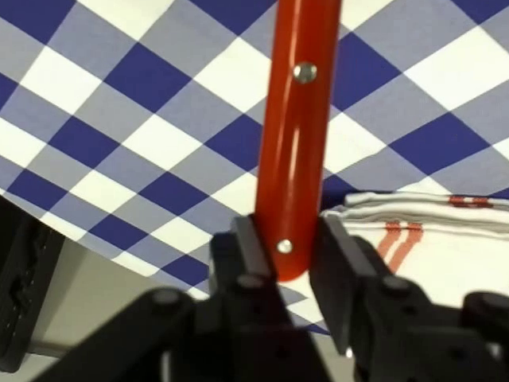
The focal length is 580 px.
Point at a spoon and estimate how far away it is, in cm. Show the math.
Position in the image: (301, 129)
Opposite edges: (268, 88), (331, 95)
Size in the image = √((331 − 268)² + (95 − 88)²) = 63 px
Actual size ≈ 1.6 cm
Depth = focal length × actual size ÷ size in the image = 580 × 1.6 ÷ 63 = 14.7 cm
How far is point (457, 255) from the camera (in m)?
0.393
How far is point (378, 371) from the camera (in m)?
0.117
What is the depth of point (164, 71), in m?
0.347
